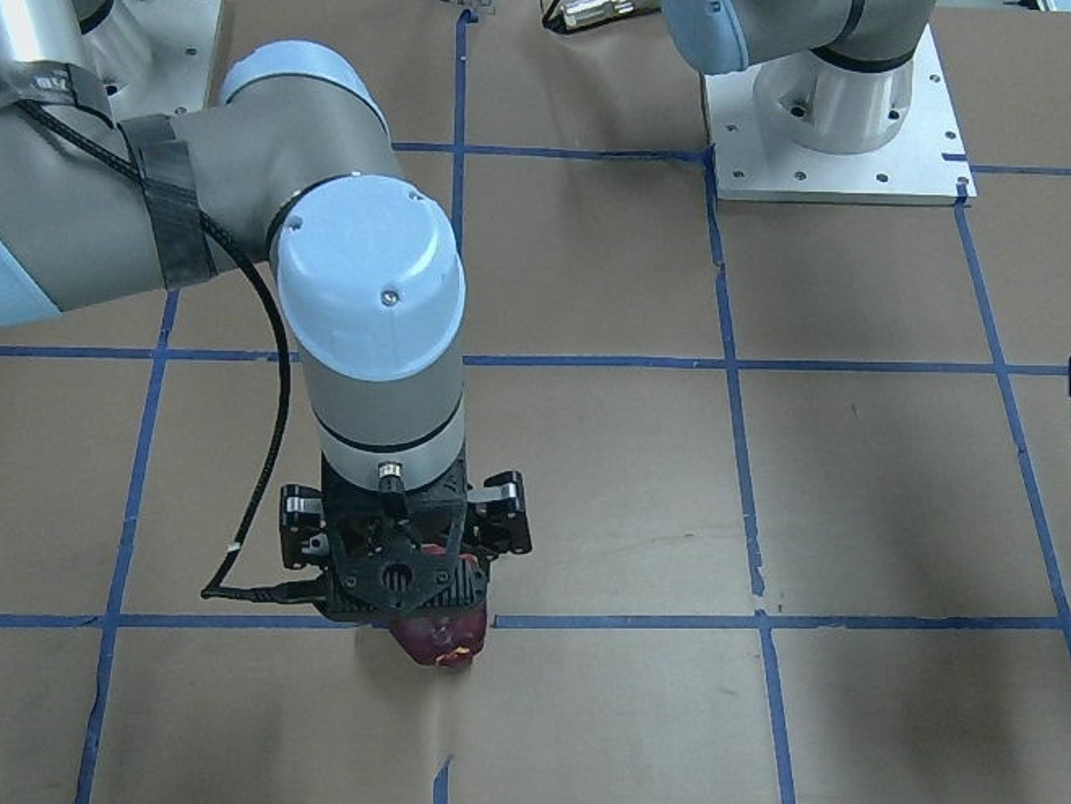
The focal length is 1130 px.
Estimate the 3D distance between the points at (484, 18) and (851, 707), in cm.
78.2
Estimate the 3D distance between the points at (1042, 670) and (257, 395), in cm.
66.0
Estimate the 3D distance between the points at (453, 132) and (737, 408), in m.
0.397
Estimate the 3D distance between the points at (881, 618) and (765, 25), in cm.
48.1
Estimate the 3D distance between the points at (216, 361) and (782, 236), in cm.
52.4
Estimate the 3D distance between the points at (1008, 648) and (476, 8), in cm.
81.3
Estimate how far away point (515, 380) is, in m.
0.956
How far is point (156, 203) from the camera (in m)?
0.505
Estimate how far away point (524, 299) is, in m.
1.004
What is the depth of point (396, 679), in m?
0.827
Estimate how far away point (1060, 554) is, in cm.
90.4
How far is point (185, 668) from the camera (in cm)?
82.9
